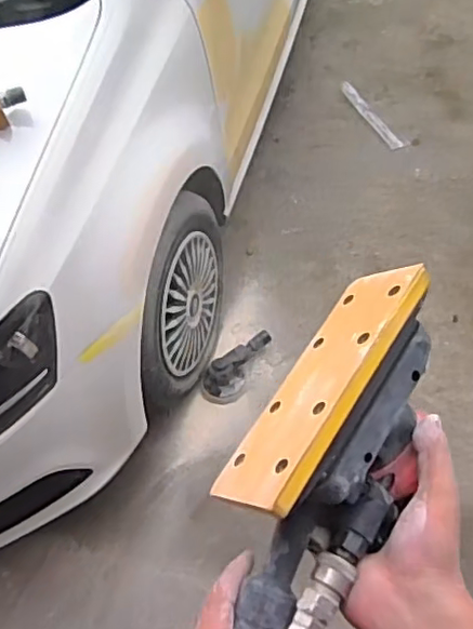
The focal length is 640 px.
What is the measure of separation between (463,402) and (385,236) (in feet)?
2.300

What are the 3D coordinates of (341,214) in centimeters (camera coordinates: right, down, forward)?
(39.0, -36.6, 234.3)

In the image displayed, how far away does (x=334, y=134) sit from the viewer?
2571 millimetres

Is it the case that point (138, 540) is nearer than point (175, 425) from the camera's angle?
Yes

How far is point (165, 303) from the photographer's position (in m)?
1.616

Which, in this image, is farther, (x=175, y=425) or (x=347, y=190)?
(x=347, y=190)

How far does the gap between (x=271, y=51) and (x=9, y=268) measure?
4.561 feet

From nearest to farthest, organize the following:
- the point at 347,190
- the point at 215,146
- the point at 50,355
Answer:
the point at 50,355, the point at 215,146, the point at 347,190

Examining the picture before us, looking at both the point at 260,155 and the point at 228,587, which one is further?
the point at 260,155

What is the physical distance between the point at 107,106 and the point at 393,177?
1.360 metres

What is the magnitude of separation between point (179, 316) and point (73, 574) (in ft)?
2.305

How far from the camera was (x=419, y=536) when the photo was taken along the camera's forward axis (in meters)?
0.371

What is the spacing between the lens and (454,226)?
7.365 ft

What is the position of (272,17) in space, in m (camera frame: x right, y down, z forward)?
(0.124, -0.984, 2.161)

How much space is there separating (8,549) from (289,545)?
148.0 cm

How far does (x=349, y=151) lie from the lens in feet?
8.221

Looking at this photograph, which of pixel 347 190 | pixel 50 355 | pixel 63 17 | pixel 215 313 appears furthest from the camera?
pixel 347 190

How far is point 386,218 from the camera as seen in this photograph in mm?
2316

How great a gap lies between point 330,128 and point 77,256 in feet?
5.276

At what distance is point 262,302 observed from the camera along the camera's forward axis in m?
2.180

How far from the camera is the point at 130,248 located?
4.482 feet

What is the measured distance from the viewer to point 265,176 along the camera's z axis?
7.968 feet

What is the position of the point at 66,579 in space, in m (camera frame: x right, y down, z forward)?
(-0.419, 0.662, 1.574)
